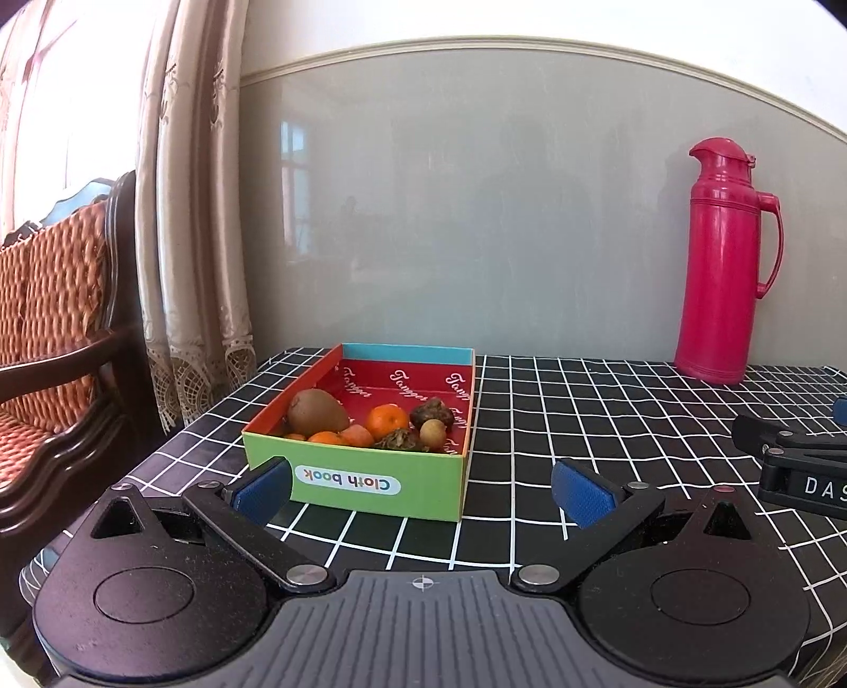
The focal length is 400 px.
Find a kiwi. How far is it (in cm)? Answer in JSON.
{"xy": [313, 412], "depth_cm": 33.0}
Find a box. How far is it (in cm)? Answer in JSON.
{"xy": [366, 376], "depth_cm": 49.0}
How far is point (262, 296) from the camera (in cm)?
70.0
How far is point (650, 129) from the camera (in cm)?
49.2
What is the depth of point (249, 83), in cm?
56.5
